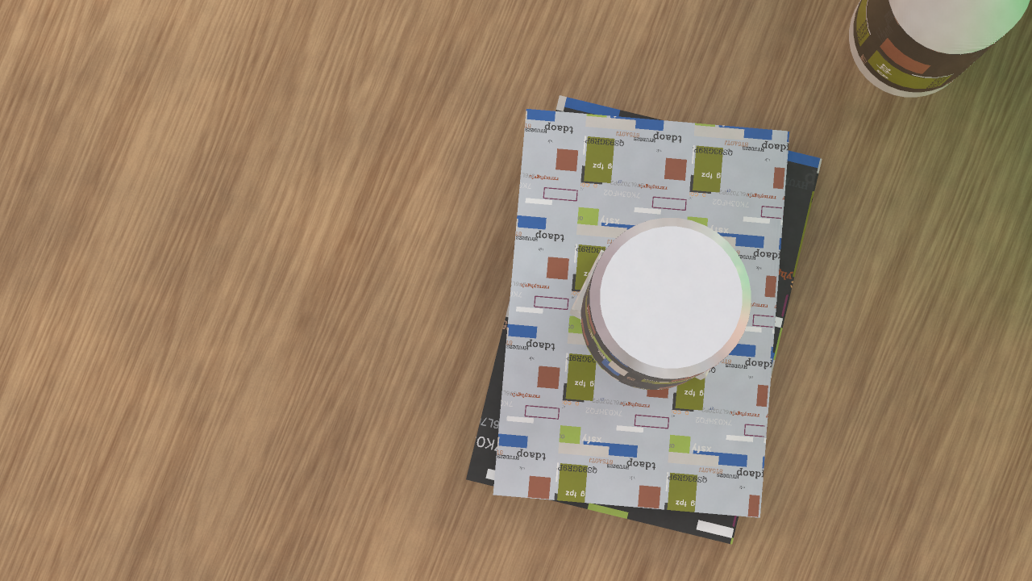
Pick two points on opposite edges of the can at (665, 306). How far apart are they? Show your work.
Actual size ~ 6.5 cm
Edge pixels: (623, 233), (703, 372)
Size in the image = sqrt((703 - 623)**2 + (372 - 233)**2) = 160 px
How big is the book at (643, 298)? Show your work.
Actual size ~ 18.4 cm
Edge pixels: (626, 506), (659, 120)
Size in the image = sqrt((659 - 626)**2 + (506 - 120)**2) = 387 px
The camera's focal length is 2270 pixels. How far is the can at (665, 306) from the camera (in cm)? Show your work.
Depth = focal length * actual size / size in the image = 2270 * 6.5 / 160 = 92.2 cm
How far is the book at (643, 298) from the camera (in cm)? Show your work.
Depth = focal length * actual size / size in the image = 2270 * 18.4 / 387 = 107.9 cm
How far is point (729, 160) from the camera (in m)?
1.08
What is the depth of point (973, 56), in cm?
101.9
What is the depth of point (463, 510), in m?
1.10
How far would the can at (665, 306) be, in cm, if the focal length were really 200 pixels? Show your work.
Depth = focal length * actual size / size in the image = 200 * 6.5 / 160 = 8.1 cm
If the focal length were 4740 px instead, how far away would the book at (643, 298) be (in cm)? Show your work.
Depth = focal length * actual size / size in the image = 4740 * 18.4 / 387 = 225.4 cm
